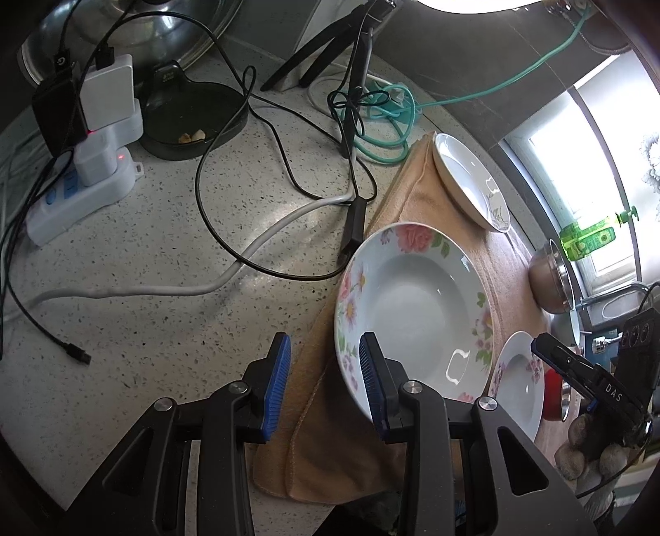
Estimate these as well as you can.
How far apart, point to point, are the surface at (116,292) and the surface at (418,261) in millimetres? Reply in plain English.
It comes to 241 millimetres.
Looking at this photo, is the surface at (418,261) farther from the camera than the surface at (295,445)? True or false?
True.
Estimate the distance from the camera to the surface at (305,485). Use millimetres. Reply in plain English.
About 146 millimetres.
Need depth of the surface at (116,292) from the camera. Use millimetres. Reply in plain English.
126 millimetres from the camera.
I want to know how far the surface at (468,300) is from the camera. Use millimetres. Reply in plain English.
225 millimetres or so.
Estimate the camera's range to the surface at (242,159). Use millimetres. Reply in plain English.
Around 232 millimetres.
